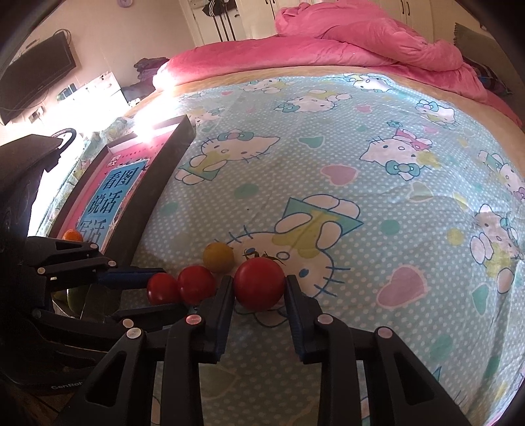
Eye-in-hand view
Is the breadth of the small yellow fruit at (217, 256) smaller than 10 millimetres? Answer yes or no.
No.
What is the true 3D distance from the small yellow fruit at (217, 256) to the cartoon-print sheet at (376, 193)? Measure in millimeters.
About 141 millimetres.
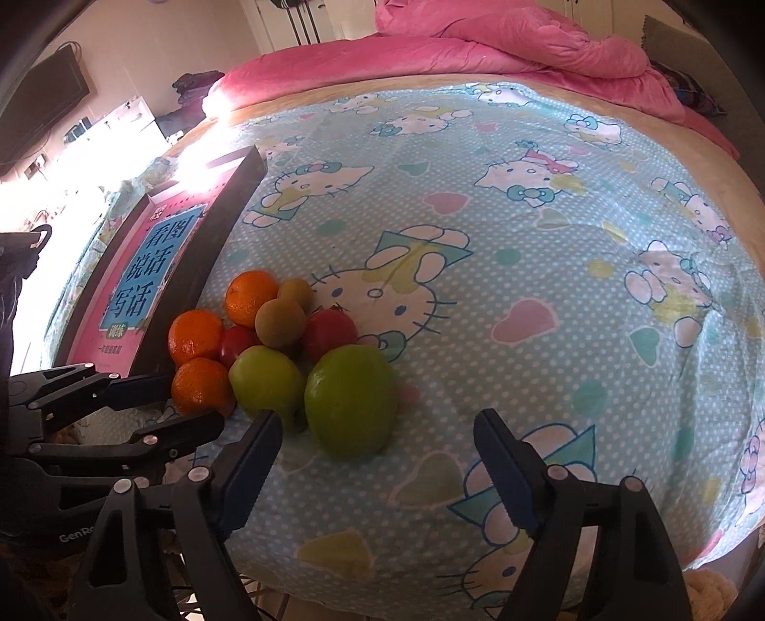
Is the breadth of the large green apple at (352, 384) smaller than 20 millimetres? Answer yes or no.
No.
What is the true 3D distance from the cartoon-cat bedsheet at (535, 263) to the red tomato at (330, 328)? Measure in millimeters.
About 129 millimetres.
